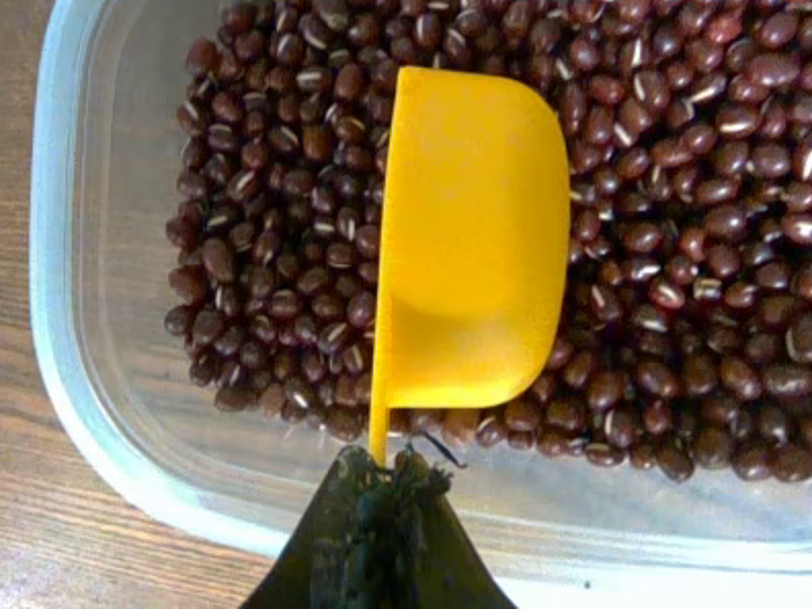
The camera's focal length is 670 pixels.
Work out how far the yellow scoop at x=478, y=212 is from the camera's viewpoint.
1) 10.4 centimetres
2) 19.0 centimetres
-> 1
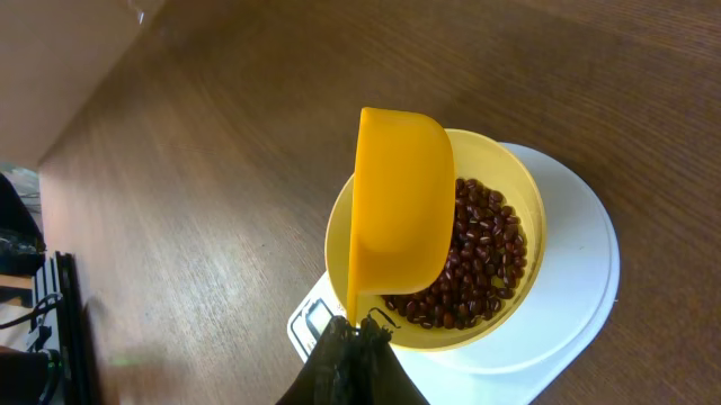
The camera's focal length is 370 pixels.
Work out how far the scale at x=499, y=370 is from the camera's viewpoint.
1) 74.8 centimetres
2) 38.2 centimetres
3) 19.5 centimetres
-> 3
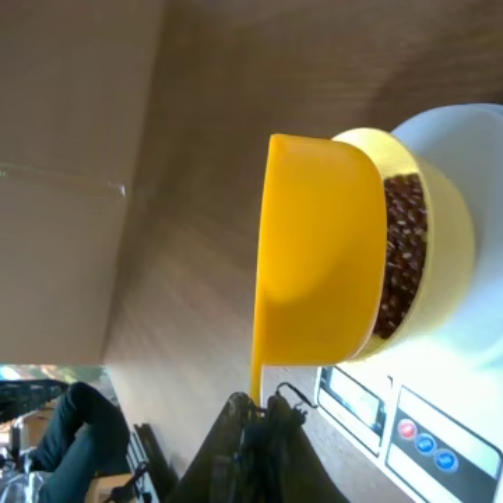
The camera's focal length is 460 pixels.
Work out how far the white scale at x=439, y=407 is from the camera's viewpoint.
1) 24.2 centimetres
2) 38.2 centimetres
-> 1
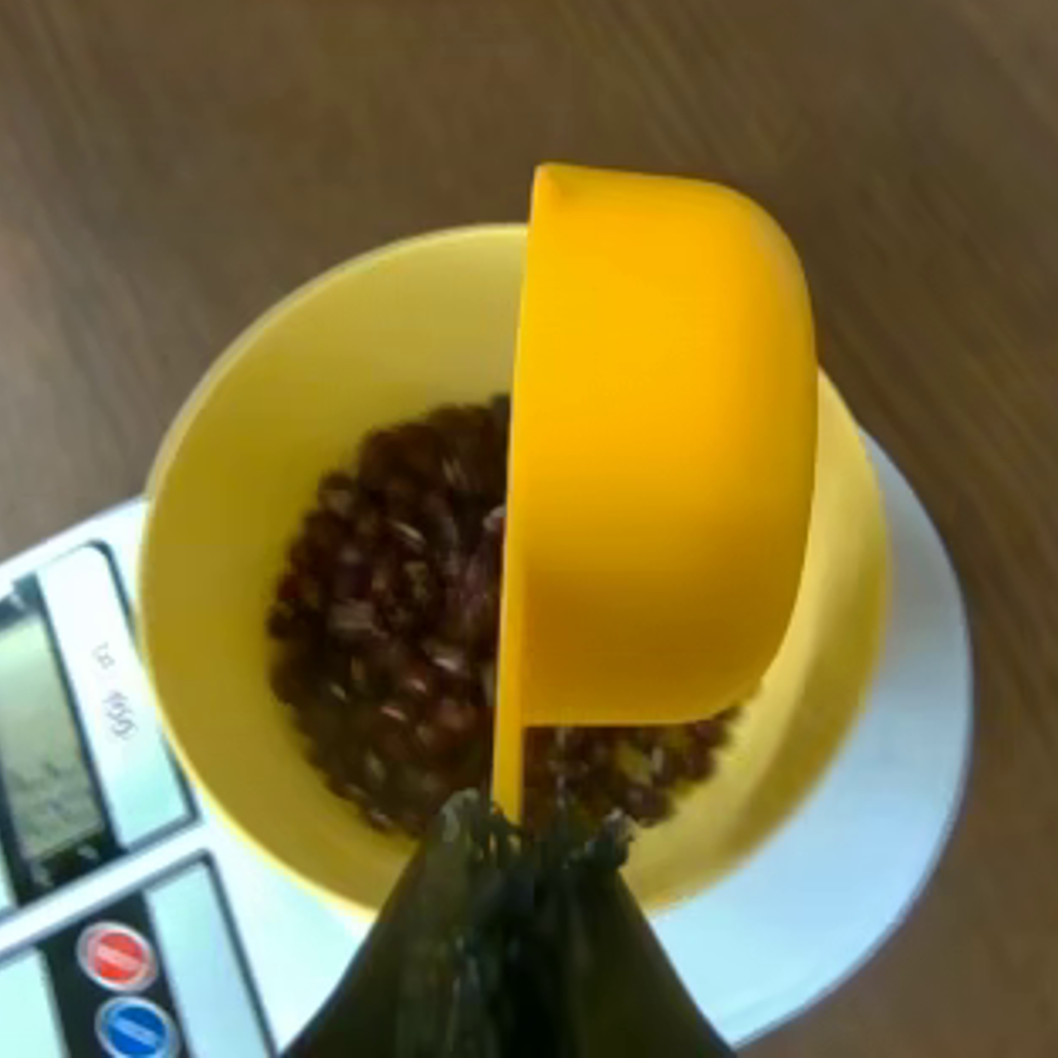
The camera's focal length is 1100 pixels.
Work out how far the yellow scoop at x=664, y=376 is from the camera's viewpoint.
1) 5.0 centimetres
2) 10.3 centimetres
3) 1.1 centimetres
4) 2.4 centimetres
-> 2
